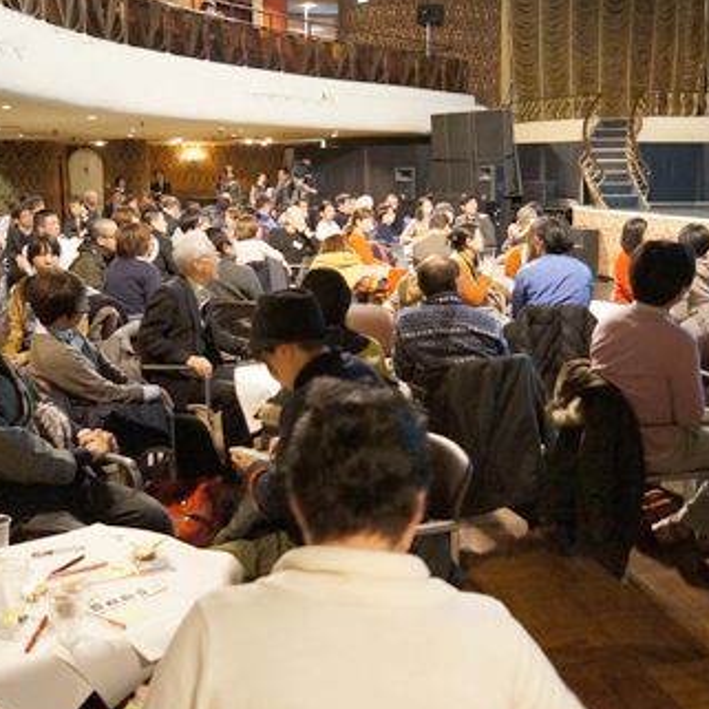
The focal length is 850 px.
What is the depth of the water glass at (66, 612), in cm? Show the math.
Edges: (68, 586), (68, 646)
Physical size ≈ 11.4 cm
Size in pixels = 646 - 586 = 60 px
Distance from the camera = focal length · physical size / size in pixels = 850 · 11.4 / 60 = 161.5 cm
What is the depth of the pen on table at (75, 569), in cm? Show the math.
Edges: (48, 576), (108, 562)
Physical size ≈ 13.4 cm
Size in pixels = √((108 - 48)² + (576 - 562)²) = 62 px
Distance from the camera = focal length · physical size / size in pixels = 850 · 13.4 / 62 = 183.7 cm
